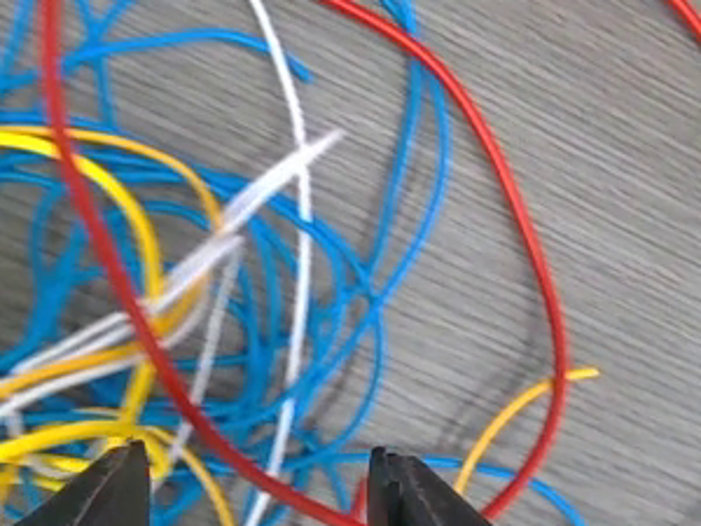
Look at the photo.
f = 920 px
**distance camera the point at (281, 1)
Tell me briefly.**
The point at (281, 1) has a depth from the camera of 217mm.

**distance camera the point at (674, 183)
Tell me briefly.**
The point at (674, 183) has a depth from the camera of 244mm.

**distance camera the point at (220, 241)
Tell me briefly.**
The point at (220, 241) has a depth from the camera of 165mm.

